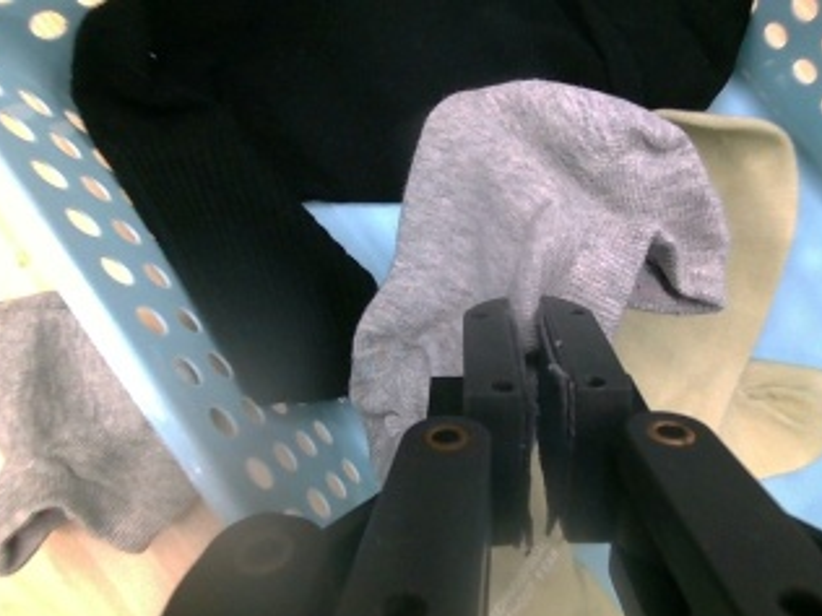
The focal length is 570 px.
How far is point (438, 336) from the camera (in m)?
0.147
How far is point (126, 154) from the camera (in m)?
0.167
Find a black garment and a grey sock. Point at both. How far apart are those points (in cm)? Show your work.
Black garment: at (256, 102), depth ≈ 19.7 cm
Grey sock: at (92, 474), depth ≈ 18.5 cm
Gap across the image ≈ 13.6 cm
Depth gap = 19.7 − 18.5 = 1.2 cm
Straight-line distance = √(gap across the image² + depth gap²) = √(13.6² + 1.2²) = 13.7 cm
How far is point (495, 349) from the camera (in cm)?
9.0
